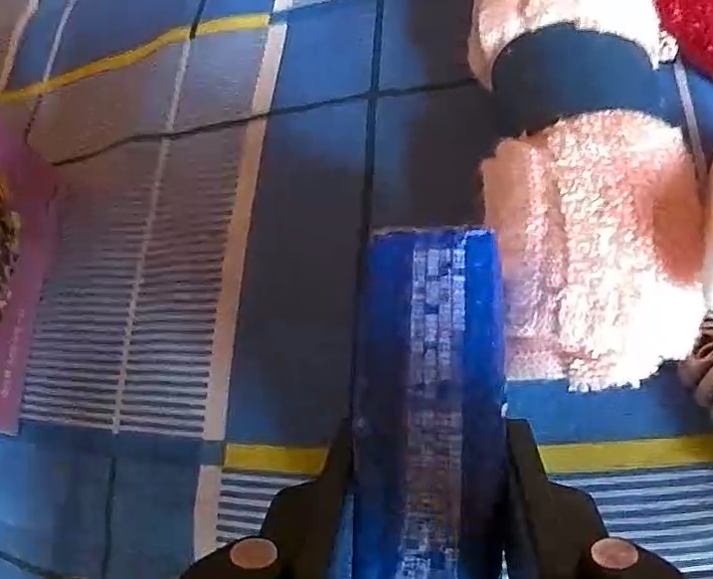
Input: Camera distance of the blue pack at (x=431, y=426)? In centimeters, please.
Output: 10.5 cm
Input: Find the difference in distance from the camera, the bedsheet at (x=267, y=137) versus the towel at (x=585, y=197). In centimeters, please.
Output: 8.2 cm
Input: How much farther away does the spot at (x=156, y=289) sit than the spot at (x=200, y=509)? In centimeters, please.
Output: 3.1 cm
Input: Depth of the spot at (x=134, y=575) from the viewer? In centimeters, please.
Output: 16.1 cm
Input: How far is the spot at (x=453, y=21) from where the picture was taken? In centimeters, please.
Output: 18.5 cm
Input: depth of the spot at (x=462, y=431)
In centimeters, please.
Output: 10.4 cm
